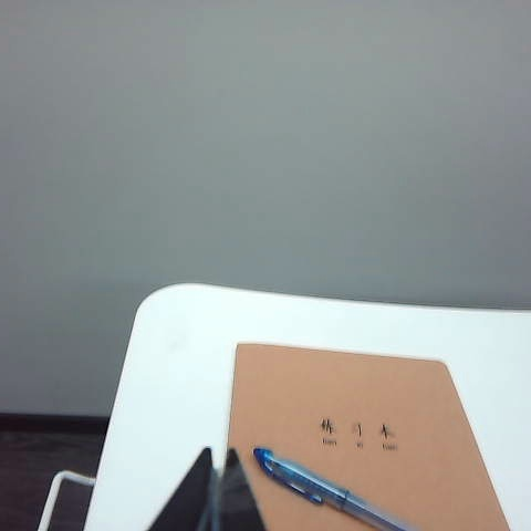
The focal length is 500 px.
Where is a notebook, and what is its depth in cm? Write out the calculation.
Pixel: (378, 425)
Edges: (229, 437), (474, 437)
Size in pixels = 474 - 229 = 245 px
Real size ≈ 17.8 cm
Depth = focal length × real size / size in pixels = 500 × 17.8 / 245 = 36.3 cm
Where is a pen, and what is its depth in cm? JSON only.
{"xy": [309, 486], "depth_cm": 31.5}
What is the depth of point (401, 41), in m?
0.69
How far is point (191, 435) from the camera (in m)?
0.35
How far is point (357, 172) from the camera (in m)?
0.79
